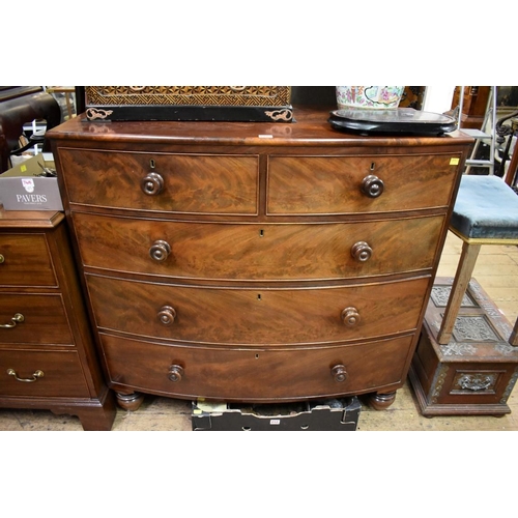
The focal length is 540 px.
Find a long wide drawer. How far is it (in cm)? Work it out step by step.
Location: (257, 247)
Edges: (80, 247), (434, 250)
Size in the image = sqrt((434 - 80)^2 + (250 - 247)^2) = 354 px
Actual size: about 102.4 cm
Depth = focal length * actual size / size in the image = 540 * 102.4 / 354 = 156.2 cm
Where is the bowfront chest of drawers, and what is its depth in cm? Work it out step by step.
Location: (254, 254)
Edges: (74, 245), (437, 260)
Size in the image = sqrt((437 - 74)^2 + (260 - 245)^2) = 363 px
Actual size: about 105.6 cm
Depth = focal length * actual size / size in the image = 540 * 105.6 / 363 = 157.1 cm
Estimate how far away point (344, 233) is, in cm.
155.1
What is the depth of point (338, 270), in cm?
160.7
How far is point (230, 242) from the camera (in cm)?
154.8
